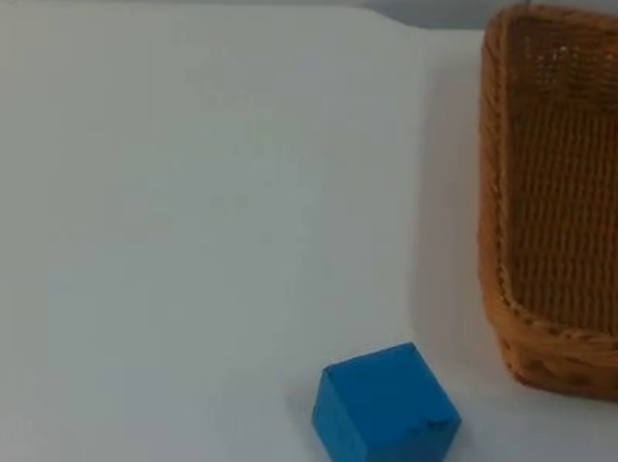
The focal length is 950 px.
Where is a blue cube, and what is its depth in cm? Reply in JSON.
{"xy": [388, 419], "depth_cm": 44.3}
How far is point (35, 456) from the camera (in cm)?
47.6
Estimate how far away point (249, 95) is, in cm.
66.3
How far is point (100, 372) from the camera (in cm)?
51.0
